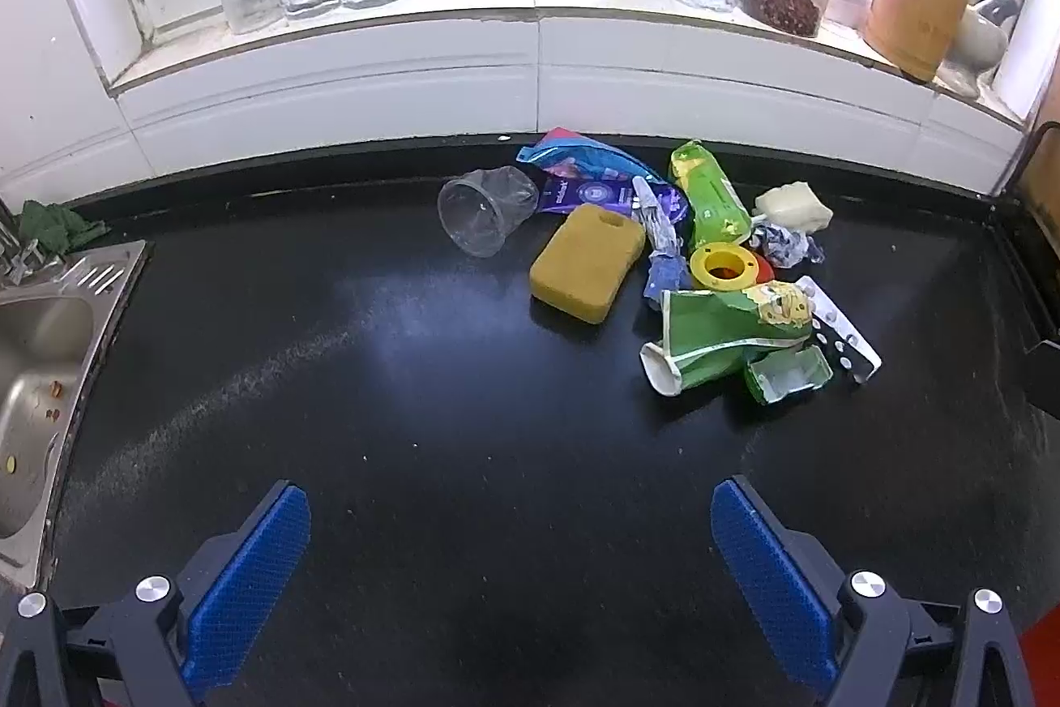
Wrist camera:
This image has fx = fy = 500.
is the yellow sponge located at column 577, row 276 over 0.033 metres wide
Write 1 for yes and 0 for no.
1
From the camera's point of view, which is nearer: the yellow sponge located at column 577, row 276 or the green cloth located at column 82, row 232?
Of the yellow sponge located at column 577, row 276 and the green cloth located at column 82, row 232, the one in front from the camera's view is the yellow sponge.
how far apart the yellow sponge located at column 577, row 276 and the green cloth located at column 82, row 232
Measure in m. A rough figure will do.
Measured in 3D, the distance from the yellow sponge located at column 577, row 276 to the green cloth located at column 82, row 232 is 0.61 metres.
